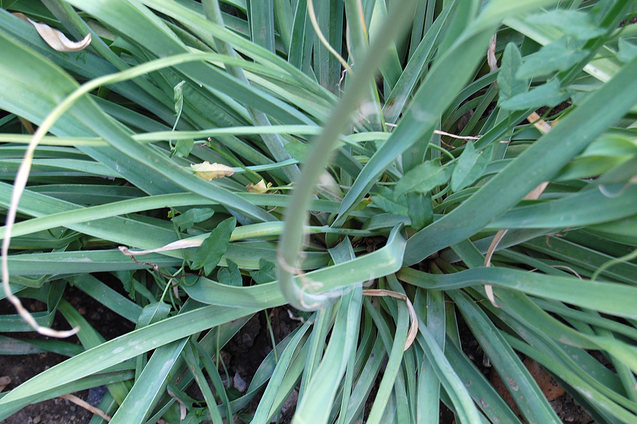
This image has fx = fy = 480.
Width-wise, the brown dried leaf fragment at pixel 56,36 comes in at 1.4cm.
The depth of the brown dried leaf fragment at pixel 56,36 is 37.0cm.
